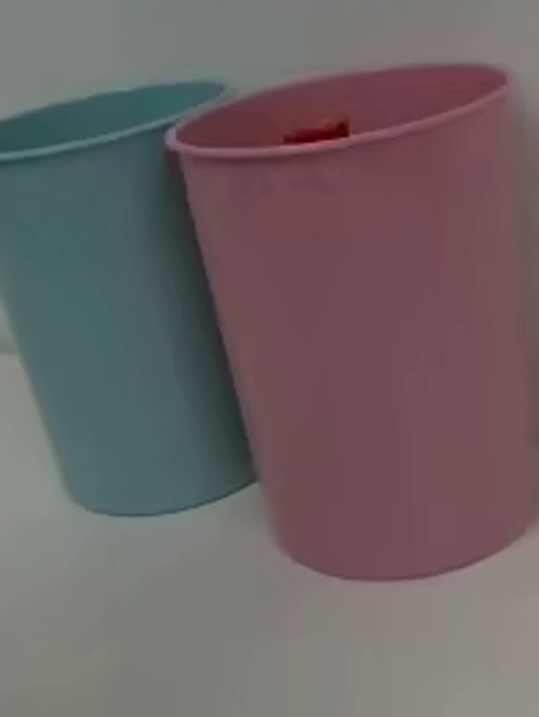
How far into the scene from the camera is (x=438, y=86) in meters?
0.566

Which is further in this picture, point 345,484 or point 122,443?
point 122,443

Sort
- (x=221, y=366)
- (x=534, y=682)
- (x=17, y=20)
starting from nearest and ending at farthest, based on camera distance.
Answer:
(x=534, y=682), (x=221, y=366), (x=17, y=20)

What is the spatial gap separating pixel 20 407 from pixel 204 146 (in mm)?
338

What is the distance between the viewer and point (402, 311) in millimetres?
470

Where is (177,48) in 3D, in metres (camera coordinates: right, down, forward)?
(-0.057, -0.194, 0.681)

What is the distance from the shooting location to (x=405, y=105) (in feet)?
1.898

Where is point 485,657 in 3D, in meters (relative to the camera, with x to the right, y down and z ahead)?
(0.095, 0.132, 0.471)

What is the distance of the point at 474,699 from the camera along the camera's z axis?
17.62 inches

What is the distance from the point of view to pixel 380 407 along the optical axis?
49.4cm

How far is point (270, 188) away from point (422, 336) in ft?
0.304

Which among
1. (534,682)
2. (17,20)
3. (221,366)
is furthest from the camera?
(17,20)

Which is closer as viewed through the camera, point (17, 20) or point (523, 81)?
point (523, 81)

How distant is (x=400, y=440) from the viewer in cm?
50.2

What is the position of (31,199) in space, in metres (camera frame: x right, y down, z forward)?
(-0.121, -0.081, 0.556)

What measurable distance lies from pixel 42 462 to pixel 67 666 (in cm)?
22.7

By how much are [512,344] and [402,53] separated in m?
0.178

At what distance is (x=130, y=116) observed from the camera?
2.290ft

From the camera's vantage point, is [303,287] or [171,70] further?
[171,70]

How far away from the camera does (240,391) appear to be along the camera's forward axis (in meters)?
0.545

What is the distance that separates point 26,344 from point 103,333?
0.189ft

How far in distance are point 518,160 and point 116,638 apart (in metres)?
0.312

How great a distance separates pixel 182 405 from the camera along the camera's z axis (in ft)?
2.022
